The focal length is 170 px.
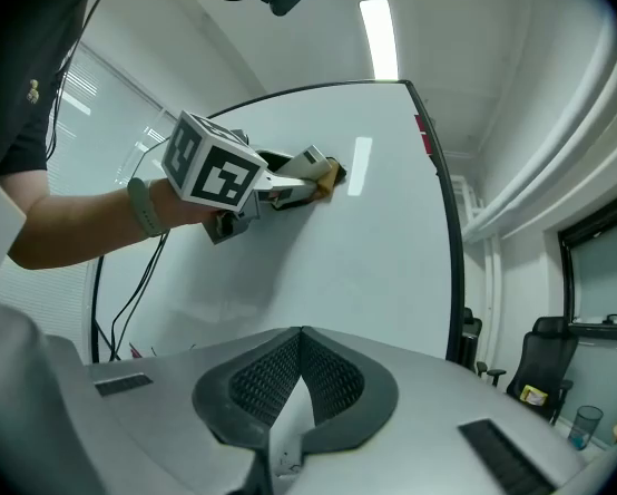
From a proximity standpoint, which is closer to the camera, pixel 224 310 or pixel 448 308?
pixel 448 308

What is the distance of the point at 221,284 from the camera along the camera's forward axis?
268mm

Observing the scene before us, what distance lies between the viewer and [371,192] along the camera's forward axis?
0.224 metres

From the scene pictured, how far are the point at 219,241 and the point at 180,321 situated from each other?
0.204 m

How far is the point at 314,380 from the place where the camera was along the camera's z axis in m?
0.079

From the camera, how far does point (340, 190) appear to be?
9.52 inches

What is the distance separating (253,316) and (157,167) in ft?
2.347

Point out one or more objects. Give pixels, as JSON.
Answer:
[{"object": "cables", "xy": [119, 314]}]

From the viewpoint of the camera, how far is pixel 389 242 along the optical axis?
20.1cm

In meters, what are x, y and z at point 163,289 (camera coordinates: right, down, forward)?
(-0.341, 0.103, 0.320)

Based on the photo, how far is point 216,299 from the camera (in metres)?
0.263

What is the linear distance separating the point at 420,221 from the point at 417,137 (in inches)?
6.25

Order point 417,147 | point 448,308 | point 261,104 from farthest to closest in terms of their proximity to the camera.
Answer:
point 261,104 → point 417,147 → point 448,308

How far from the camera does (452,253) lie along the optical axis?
17.9 cm

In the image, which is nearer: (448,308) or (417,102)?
(448,308)

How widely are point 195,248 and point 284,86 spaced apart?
1983 mm

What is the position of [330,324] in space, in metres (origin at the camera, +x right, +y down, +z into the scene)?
(0.027, 0.096, 0.198)

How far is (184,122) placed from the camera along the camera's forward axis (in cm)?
10.5
